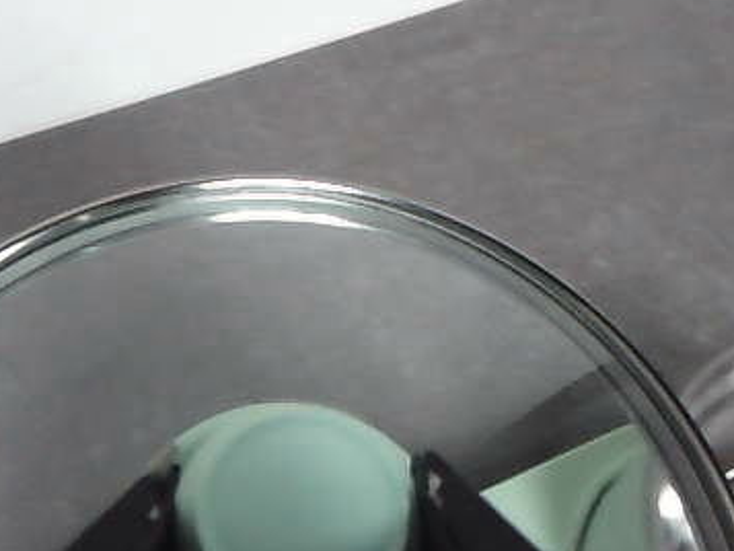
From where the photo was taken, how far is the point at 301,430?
11.4 centimetres

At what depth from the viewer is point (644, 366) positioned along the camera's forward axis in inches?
6.86

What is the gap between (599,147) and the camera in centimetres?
56.9

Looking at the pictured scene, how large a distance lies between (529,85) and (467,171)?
0.282 ft

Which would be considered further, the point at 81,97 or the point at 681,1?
the point at 681,1

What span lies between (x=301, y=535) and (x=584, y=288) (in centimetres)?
42.2

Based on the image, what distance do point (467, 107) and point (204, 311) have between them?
1.406 feet

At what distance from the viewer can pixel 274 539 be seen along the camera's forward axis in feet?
0.345

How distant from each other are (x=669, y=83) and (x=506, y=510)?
0.495m

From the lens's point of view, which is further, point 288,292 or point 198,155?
point 198,155

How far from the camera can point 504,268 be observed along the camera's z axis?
0.592 ft

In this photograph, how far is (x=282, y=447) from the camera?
112 millimetres

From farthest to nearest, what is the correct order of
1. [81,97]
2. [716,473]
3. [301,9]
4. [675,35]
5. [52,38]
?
[675,35] > [301,9] > [81,97] > [52,38] > [716,473]

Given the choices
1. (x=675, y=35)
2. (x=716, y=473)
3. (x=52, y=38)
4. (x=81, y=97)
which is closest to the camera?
(x=716, y=473)

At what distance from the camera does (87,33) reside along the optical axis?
1.646 ft

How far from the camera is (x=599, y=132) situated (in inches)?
22.67

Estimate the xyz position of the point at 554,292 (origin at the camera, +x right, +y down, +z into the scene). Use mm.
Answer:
(35, 3, 179)

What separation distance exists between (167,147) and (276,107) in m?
0.072

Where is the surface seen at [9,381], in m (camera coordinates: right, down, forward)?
(-0.063, 0.019, 0.162)

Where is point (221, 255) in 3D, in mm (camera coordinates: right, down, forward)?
(-28, -4, 176)

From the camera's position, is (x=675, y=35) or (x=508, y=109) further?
(x=675, y=35)

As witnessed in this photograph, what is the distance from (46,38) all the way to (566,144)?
305 millimetres

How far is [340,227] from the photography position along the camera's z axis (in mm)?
180
